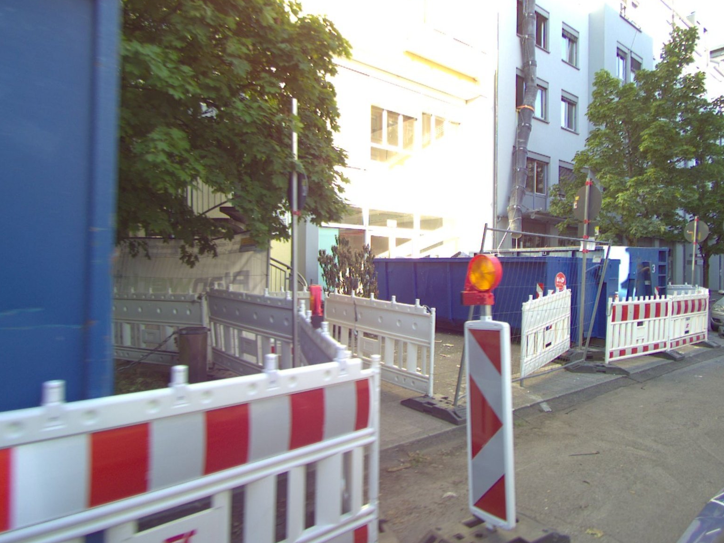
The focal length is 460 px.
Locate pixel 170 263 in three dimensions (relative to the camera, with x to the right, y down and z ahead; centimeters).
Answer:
(-287, -12, 688)

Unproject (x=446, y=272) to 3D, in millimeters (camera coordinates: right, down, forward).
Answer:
(1991, 22, 10962)

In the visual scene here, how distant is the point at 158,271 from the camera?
22.8ft

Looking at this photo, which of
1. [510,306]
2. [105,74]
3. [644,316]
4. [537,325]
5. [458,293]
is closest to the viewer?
[105,74]

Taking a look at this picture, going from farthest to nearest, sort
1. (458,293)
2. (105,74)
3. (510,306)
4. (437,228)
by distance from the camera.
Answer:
(437,228) → (458,293) → (510,306) → (105,74)

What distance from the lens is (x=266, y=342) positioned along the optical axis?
28.8 ft

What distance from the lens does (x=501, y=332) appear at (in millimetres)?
10540

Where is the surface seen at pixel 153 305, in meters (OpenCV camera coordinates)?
(-2.97, 0.47, 6.54)

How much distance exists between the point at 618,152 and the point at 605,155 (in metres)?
1.97

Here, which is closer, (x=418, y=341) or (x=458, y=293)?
(x=418, y=341)

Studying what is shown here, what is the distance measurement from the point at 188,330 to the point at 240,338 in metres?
0.66

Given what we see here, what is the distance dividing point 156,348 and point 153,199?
2.23m

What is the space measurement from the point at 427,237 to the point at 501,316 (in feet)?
31.4

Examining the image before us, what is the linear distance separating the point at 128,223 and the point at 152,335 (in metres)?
2.19

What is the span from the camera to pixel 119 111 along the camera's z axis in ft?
5.18

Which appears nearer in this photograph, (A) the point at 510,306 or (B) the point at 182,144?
(B) the point at 182,144

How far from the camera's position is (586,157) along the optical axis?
603 inches

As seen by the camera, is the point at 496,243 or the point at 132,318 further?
the point at 496,243

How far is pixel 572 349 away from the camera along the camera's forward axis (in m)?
7.62

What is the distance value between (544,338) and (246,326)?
423 cm

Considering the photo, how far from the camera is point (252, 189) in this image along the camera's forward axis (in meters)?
5.03

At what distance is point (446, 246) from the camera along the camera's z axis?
1819 cm

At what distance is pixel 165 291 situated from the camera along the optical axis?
6414 millimetres
